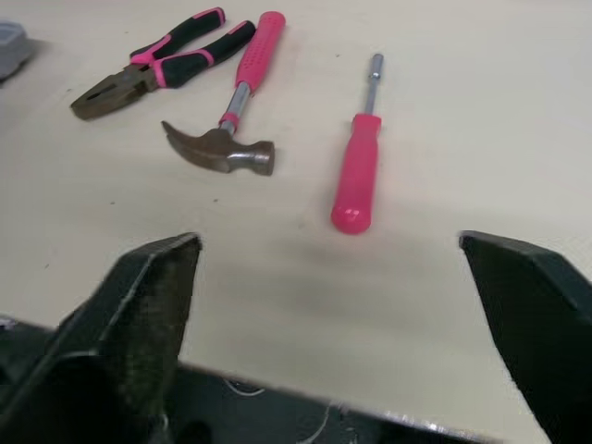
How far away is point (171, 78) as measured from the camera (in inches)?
10.30

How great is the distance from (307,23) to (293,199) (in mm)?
195

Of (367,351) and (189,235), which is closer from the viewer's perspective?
(189,235)

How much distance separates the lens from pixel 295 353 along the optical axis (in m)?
0.16

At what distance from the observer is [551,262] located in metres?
0.07

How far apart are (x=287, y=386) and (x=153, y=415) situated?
0.09m

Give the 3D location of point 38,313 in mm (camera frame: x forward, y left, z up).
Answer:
(172, 123, -44)

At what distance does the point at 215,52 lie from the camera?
281 mm

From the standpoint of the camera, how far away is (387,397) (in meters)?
0.14

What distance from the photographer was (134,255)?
0.242 ft

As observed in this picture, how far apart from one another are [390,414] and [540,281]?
9.8 centimetres

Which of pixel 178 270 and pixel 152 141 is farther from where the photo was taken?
pixel 152 141

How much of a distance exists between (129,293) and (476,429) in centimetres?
13.4

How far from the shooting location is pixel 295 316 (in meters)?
0.17

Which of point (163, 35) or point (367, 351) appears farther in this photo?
point (163, 35)

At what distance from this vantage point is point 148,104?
25.6 centimetres

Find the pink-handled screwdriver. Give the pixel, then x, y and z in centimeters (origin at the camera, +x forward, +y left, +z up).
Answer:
(356, 177), at (20.1, -3.3, 2.5)

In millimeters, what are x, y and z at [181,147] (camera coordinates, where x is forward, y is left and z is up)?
(220, 69, 45)
